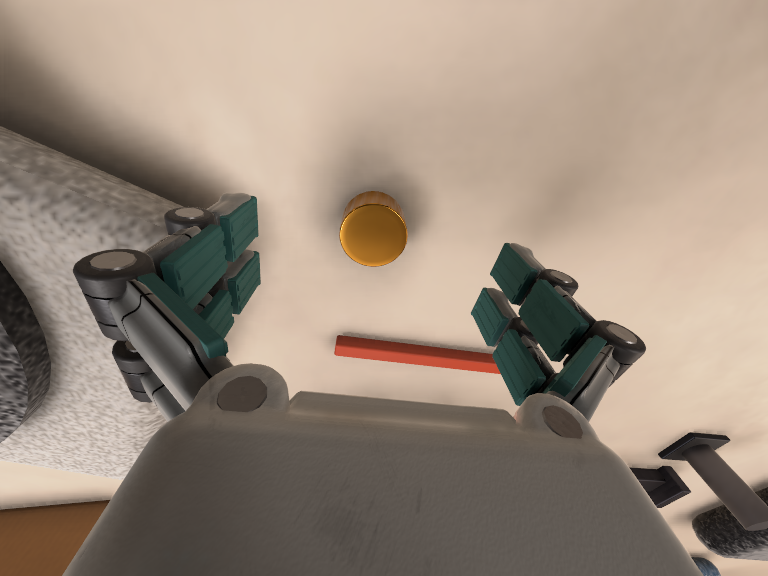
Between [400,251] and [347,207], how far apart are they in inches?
1.71

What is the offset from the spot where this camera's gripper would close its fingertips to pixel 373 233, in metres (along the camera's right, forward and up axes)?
(-0.004, 0.024, 0.020)

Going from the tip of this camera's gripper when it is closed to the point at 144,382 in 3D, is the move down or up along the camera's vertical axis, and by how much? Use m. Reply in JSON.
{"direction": "down", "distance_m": 0.041}

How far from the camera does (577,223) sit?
0.201 meters

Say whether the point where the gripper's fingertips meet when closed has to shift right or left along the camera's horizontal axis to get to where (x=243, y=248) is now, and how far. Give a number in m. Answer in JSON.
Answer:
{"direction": "left", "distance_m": 0.057}

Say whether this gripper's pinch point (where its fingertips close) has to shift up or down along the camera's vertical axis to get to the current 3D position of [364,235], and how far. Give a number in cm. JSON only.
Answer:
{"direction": "up", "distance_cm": 1.9}

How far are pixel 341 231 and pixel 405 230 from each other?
3.9cm

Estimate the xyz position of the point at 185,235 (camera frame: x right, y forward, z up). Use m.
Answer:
(-0.062, 0.088, 0.016)

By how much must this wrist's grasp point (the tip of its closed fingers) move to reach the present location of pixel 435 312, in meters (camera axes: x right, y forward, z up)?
(0.047, 0.095, -0.034)

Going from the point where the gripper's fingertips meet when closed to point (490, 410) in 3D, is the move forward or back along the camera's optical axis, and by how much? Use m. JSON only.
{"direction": "back", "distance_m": 0.087}

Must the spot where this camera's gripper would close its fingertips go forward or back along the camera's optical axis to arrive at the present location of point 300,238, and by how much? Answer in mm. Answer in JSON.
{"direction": "forward", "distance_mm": 52}

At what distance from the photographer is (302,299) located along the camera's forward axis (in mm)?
230

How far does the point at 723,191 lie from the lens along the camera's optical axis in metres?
0.192

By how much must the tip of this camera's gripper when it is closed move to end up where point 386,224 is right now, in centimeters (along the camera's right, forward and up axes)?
(0.4, 2.1, 2.5)

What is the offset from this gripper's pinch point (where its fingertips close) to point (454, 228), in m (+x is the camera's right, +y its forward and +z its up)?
(0.052, 0.052, 0.029)

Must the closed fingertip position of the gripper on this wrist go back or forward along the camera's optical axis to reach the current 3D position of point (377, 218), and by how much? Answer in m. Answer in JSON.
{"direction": "forward", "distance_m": 0.019}

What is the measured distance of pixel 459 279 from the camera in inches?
8.85

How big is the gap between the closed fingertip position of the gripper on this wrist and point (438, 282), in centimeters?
9.0

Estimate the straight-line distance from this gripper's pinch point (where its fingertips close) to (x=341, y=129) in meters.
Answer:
0.083

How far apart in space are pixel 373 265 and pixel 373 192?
0.047 m
